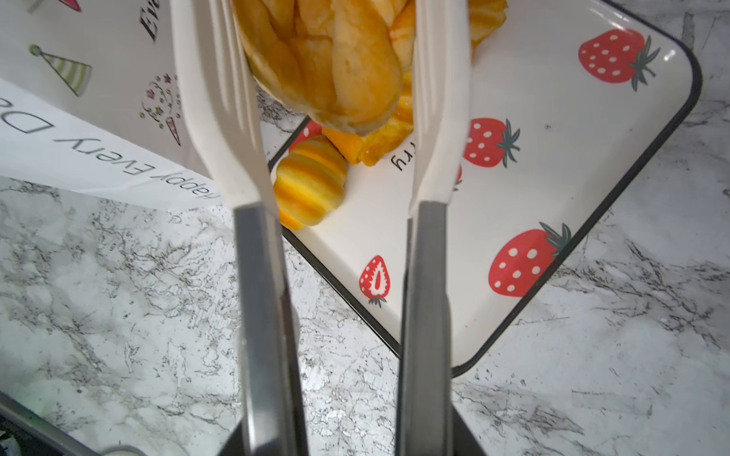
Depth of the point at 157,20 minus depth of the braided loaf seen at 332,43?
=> Approximately 8 cm
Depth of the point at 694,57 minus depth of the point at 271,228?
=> Approximately 20 cm
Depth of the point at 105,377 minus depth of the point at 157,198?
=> Approximately 6 cm
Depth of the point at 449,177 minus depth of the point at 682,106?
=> Approximately -20 cm
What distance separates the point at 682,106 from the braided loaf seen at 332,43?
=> Approximately 32 cm
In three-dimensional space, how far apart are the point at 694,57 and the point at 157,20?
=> Approximately 42 cm
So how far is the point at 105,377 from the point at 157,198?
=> Approximately 22 cm
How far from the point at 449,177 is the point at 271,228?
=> Approximately 4 cm
